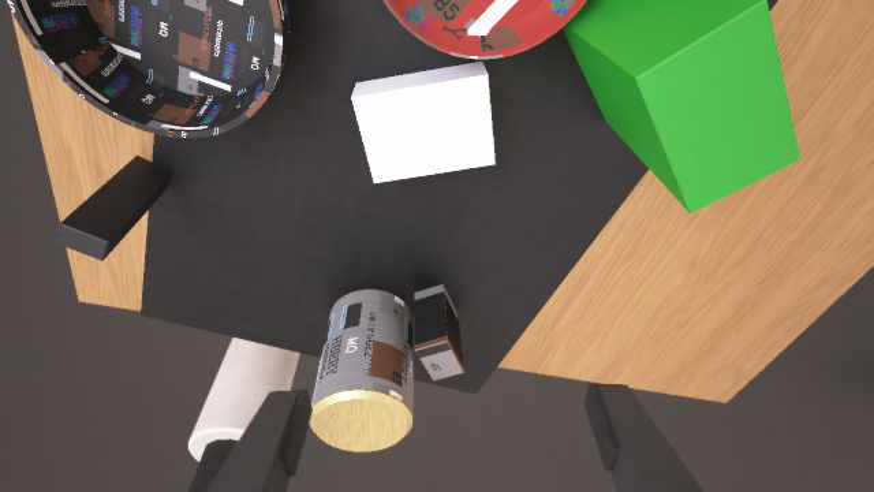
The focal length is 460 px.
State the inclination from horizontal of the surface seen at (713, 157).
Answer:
About 0°.
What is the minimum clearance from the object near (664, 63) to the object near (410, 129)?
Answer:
About 2.0 inches.
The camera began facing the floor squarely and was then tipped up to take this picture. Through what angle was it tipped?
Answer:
About 36°.
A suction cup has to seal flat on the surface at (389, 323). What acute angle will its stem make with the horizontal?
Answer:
About 0°.
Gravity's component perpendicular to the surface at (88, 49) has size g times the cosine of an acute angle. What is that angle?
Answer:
About 78°.
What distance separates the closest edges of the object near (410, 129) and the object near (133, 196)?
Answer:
About 5.6 inches.
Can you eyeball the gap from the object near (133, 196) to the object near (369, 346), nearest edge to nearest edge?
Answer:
About 6.1 inches.
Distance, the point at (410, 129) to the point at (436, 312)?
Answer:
About 6.1 inches.
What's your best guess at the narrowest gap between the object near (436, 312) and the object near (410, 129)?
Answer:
About 4.7 inches.
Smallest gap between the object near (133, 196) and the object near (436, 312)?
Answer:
About 8.1 inches.
